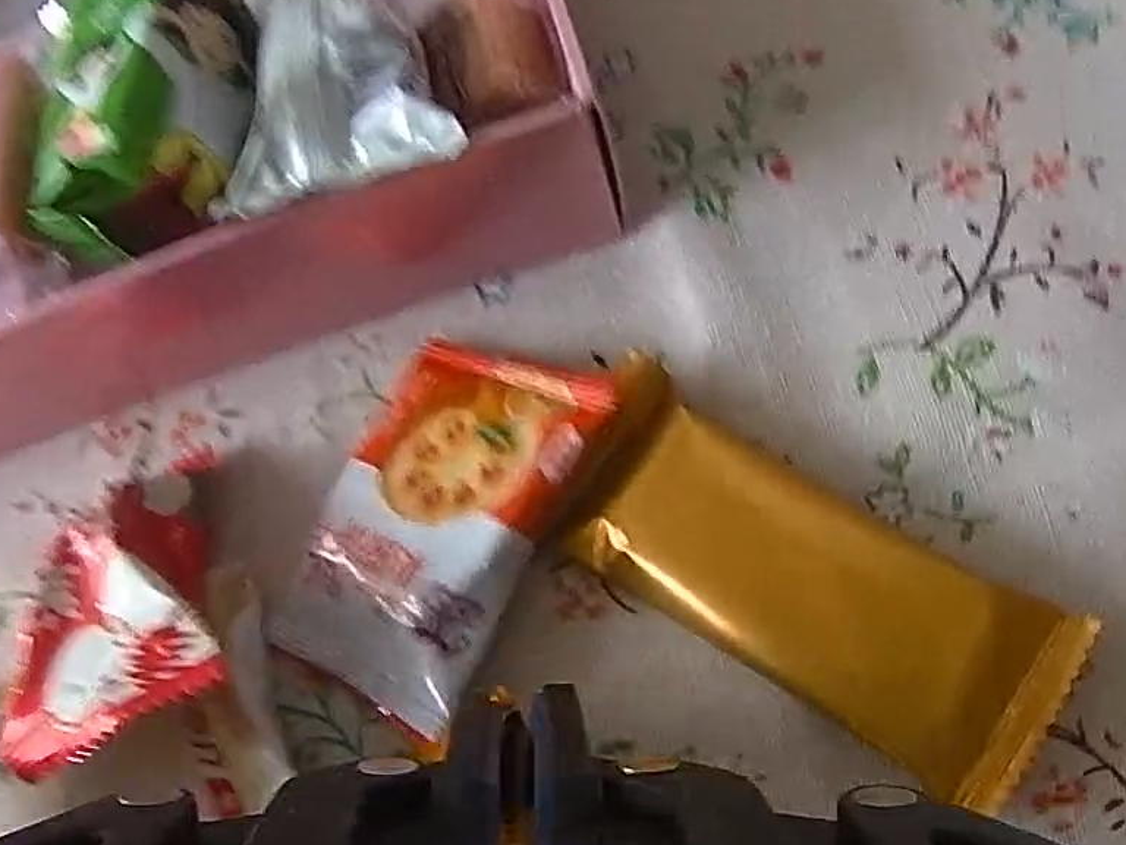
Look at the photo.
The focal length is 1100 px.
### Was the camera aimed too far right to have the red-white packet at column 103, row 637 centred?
yes

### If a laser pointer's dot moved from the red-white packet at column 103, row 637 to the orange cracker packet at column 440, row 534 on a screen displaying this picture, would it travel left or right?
right

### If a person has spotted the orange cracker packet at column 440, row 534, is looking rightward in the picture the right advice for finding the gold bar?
yes

